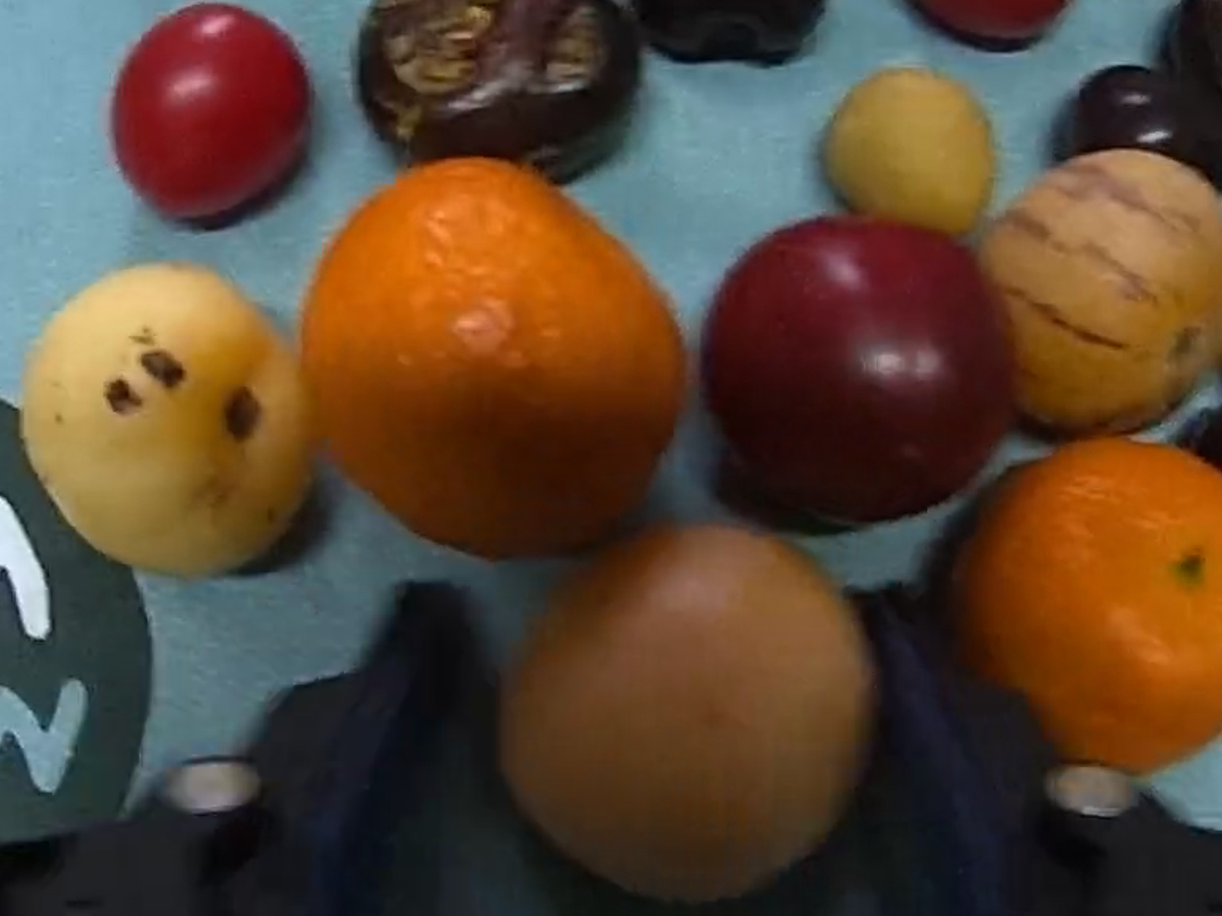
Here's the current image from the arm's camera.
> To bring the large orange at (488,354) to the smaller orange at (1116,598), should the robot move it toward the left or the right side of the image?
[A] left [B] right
[B]
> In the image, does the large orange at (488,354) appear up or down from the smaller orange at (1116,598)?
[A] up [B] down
[A]
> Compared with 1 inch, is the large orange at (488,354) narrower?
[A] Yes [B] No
[B]
